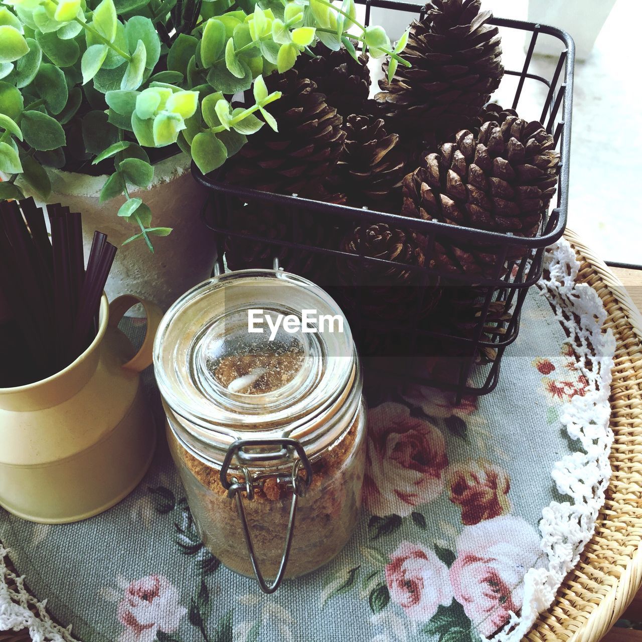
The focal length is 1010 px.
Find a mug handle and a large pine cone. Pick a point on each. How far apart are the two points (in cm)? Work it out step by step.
Mug handle: pixel (149, 332), depth ~ 44.5 cm
Large pine cone: pixel (485, 187), depth ~ 41.6 cm
Difference in the image plane ~ 15.6 cm
Depth difference = 44.5 - 41.6 = 2.9 cm
Distance = sqrt(difference in the image plane**2 + depth difference**2) = sqrt(15.6**2 + 2.9**2) = 15.9 cm
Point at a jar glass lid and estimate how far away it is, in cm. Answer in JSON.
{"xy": [254, 352], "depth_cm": 41.9}
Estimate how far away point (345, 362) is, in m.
0.407
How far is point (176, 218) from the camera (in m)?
0.472
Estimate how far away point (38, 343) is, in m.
0.434
